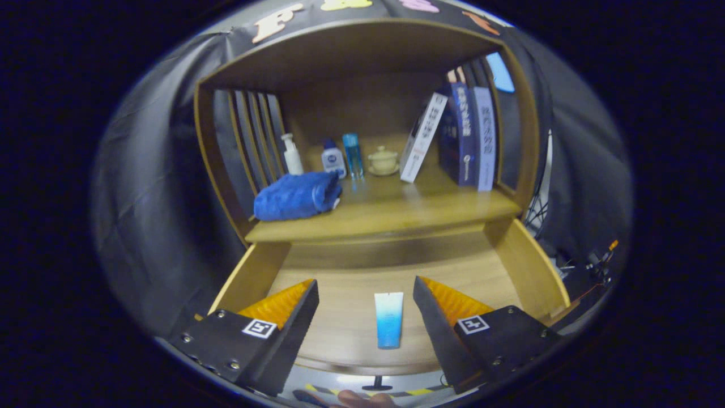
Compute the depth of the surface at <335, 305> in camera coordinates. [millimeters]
288 millimeters
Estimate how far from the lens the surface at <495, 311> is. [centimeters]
6.5 centimeters
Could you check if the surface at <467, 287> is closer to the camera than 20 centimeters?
No
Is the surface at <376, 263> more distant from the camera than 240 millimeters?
Yes
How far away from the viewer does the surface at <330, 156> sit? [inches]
19.5 inches
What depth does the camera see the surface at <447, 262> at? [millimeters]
334 millimeters
